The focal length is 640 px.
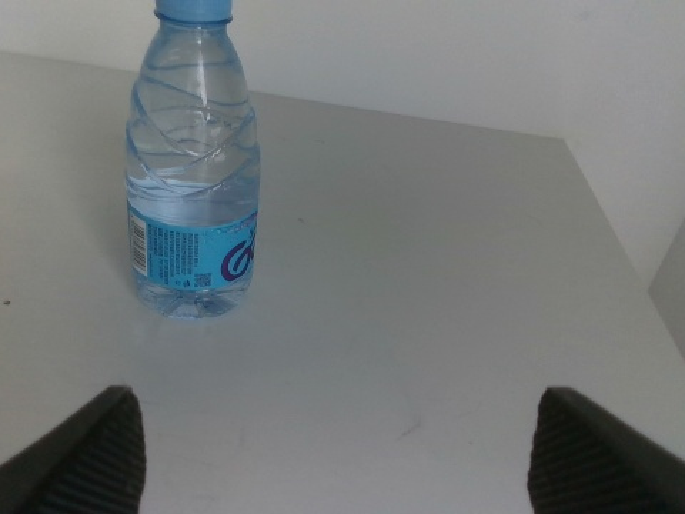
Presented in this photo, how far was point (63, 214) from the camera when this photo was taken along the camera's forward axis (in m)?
0.405

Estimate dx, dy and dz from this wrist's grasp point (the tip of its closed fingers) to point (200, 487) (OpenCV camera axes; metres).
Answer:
(-0.056, 0.060, 0.137)

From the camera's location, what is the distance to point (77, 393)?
286 millimetres

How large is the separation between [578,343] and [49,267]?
30.8 cm

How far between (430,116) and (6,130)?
38.4 cm

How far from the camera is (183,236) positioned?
30.9cm

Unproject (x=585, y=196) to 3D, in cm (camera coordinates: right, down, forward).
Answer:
(20.6, -5.1, 56.6)

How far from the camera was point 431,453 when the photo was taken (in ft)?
0.966

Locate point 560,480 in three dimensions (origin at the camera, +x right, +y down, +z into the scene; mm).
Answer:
(35, 37, 109)

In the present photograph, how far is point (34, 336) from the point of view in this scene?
310 mm

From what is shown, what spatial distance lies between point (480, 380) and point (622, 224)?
447 millimetres

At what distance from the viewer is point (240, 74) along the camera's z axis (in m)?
0.294

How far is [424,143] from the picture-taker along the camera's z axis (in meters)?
0.607

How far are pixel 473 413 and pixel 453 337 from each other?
0.188 feet

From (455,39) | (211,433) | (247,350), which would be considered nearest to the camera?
(211,433)

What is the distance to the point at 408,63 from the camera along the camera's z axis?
0.614 meters

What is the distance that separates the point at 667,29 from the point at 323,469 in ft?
1.716

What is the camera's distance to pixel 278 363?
32.6 centimetres

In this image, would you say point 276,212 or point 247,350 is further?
point 276,212

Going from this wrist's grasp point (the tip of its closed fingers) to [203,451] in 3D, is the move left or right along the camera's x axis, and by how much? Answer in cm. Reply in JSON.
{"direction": "left", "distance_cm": 5.8}

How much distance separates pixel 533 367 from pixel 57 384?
0.244 metres

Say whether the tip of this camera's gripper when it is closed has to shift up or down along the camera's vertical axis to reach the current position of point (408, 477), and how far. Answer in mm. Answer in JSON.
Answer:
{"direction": "down", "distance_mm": 62}

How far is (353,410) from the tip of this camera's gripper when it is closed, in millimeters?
193

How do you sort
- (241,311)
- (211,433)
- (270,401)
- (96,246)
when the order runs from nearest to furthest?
(211,433)
(270,401)
(241,311)
(96,246)

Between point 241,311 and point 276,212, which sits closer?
point 241,311

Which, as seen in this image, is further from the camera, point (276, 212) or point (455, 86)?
point (455, 86)

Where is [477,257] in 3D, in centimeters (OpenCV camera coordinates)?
(9.2, 0.1, 44.8)
